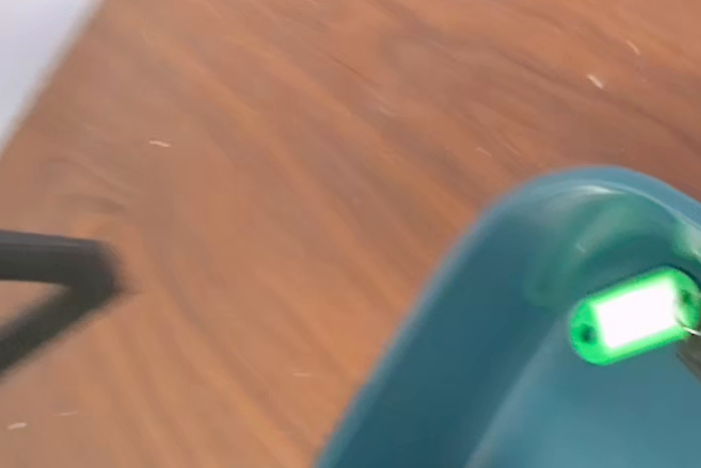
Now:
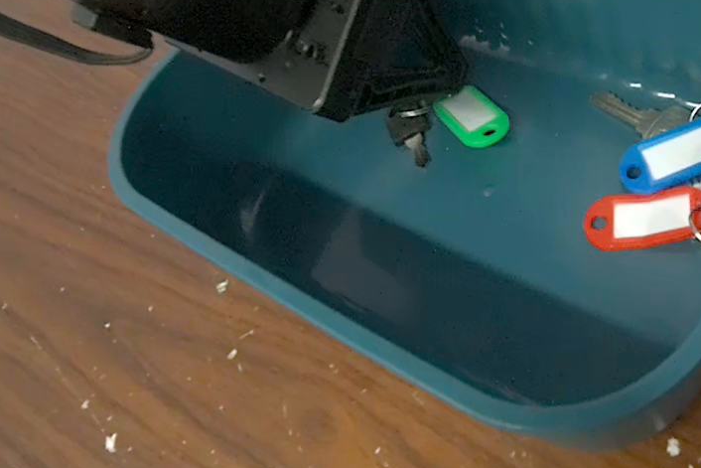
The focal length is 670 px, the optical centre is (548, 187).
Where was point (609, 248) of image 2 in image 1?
out of view
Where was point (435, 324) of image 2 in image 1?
out of view
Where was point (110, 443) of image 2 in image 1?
out of view
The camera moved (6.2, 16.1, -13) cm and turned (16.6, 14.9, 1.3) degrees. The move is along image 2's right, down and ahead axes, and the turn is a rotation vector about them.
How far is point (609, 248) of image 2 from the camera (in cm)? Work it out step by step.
Match in image 1: out of view, so can't triangulate
Depth by eye: about 26.0 cm
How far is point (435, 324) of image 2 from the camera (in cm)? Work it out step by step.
Match in image 1: out of view, so can't triangulate
Depth by eye: about 26.2 cm
